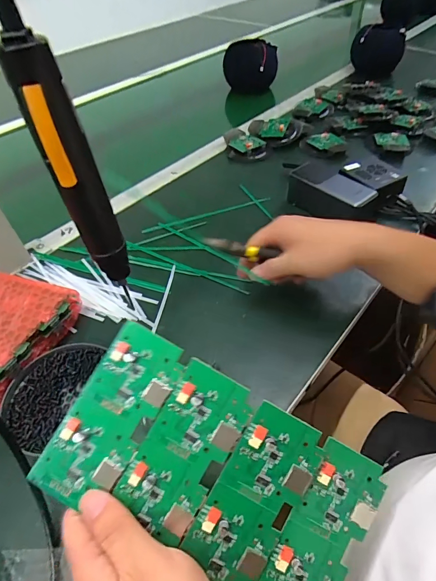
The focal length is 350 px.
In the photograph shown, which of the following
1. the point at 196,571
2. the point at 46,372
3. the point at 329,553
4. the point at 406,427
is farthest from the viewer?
the point at 406,427

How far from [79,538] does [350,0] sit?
6.877ft

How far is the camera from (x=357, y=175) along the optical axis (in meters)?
0.522

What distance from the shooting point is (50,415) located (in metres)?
0.330

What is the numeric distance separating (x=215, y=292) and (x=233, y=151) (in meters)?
0.364

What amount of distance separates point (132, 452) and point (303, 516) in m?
0.121

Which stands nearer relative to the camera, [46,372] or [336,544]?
[336,544]

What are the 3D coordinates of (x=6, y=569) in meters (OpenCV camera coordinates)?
(-0.158, 0.212, 0.263)

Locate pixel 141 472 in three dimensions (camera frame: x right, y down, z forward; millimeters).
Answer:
(-48, 118, 222)

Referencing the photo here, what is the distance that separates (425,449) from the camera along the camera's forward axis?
43.6 cm

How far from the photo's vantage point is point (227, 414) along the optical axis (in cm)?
22.7

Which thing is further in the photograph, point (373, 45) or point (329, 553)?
point (373, 45)

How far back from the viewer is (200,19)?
154.0 centimetres

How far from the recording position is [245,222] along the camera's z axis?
1.759 ft

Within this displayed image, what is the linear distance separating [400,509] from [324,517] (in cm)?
12.1

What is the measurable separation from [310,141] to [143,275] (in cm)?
44.2

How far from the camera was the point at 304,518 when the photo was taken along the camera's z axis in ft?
0.723

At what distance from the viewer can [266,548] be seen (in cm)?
21.3

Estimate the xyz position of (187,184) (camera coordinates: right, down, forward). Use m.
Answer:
(-0.052, -0.186, 0.635)

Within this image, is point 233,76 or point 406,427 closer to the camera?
point 406,427

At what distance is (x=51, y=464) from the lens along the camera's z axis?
23.1cm

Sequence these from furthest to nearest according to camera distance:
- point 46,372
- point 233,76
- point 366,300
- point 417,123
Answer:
point 233,76
point 417,123
point 366,300
point 46,372

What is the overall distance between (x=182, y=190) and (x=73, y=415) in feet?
1.546
